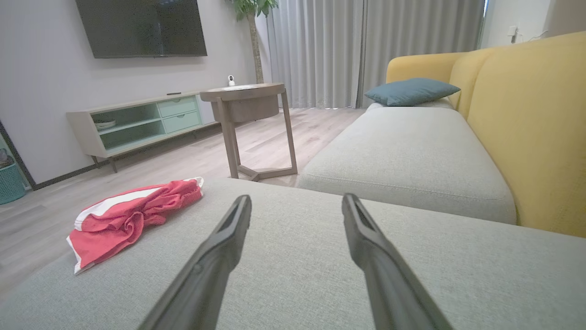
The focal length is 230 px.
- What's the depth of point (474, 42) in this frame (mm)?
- Somewhere near 2687 mm.
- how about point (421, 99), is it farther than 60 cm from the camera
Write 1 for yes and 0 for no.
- 1
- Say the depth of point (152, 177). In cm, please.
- It's about 170.2 cm away.
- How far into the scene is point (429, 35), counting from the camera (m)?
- 2.863 m or so.
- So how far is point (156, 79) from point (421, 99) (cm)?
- About 247.1 cm, straight-line.
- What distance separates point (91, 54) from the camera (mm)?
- It's about 1774 mm away.
